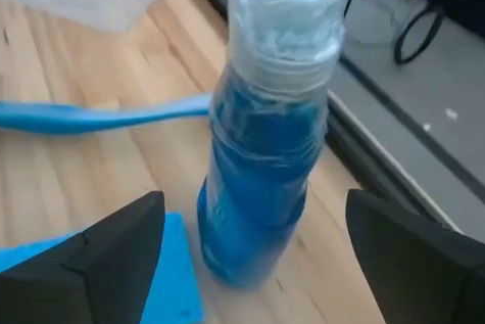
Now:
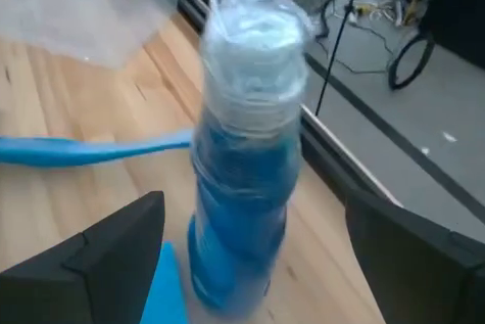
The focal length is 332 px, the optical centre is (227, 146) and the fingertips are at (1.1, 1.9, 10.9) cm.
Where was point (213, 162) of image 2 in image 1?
[236, 126]
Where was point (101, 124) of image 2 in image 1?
[106, 90]
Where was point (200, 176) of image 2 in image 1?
[219, 141]
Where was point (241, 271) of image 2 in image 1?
[256, 241]
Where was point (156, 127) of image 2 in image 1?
[163, 94]
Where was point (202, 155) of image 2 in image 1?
[224, 120]
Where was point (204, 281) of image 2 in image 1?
[215, 251]
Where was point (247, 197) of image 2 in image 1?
[270, 165]
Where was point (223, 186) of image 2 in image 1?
[244, 152]
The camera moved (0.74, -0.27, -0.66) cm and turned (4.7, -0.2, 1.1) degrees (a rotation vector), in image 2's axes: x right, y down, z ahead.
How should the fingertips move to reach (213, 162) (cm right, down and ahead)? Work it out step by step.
In image 1: (236, 126)
Lens distortion: small
With the camera's turn undone = (236, 126) rotated by (-4.7, 0.2, -1.1) degrees = (237, 153)
Disparity in x = 237 - 213 = 24 px
Pixels from centre = 237 - 227 = 10 px
Depth = (focal length * move right - pixels from centre * move ahead) / disparity = (332 * 0.74 - 10 * (-0.66)) / 24 = (245.68 - (-6.6)) / 24 = 252.28 / 24 = 10.5 cm
Right of the camera = (x - centre x) * depth / focal length = (213 - 227) * 10.5 / 332 = -0.4 cm
Down from the camera = (y - centre y) * depth / focal length = (162 - 146) * 10.5 / 332 = 0.5 cm
From the fingertips = (right, down, depth) - fingertips = (-0.4, 0.5, 10.5) - (1.1, 1.9, 10.9) = (-1.5, -1.4, -0.4) cm
Is that point where the fingertips would close? maybe
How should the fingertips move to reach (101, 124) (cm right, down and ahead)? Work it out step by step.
In image 1: (106, 90)
Lens distortion: small
With the camera's turn undone = (106, 90) rotated by (-4.7, 0.2, -1.1) degrees = (108, 120)
Disparity in x = 108 - 101 = 7 px, too small to triangulate
Depth ~ 28.6 cm
Right of the camera = (x - centre x) * depth / focal length = (101 - 227) * 28.6 / 332 = -10.9 cm
Down from the camera = (y - centre y) * depth / focal length = (124 - 146) * 28.6 / 332 = -1.9 cm
From the fingertips = (right, down, depth) - fingertips = (-10.9, -1.9, 28.6) - (1.1, 1.9, 10.9) = (-12.0, -3.8, 17.7) cm
Is that point where the fingertips would close? no
